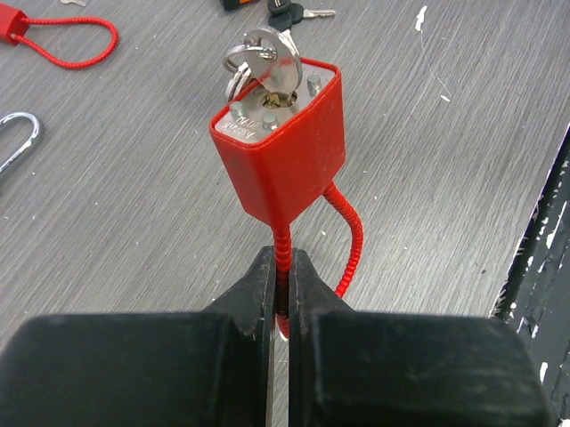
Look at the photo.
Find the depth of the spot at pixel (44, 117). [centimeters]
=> The depth of the spot at pixel (44, 117) is 32.2 centimeters.
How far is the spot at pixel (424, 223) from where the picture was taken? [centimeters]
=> The camera sees the spot at pixel (424, 223) at a depth of 26.2 centimeters.
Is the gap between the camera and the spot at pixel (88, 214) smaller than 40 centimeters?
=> Yes.
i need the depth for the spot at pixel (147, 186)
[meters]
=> The spot at pixel (147, 186) is at a depth of 0.290 meters.
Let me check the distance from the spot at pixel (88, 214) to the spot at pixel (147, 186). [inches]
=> The Euclidean distance from the spot at pixel (88, 214) to the spot at pixel (147, 186) measures 2.1 inches.
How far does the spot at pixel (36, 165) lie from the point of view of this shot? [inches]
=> The spot at pixel (36, 165) has a depth from the camera of 12.0 inches.
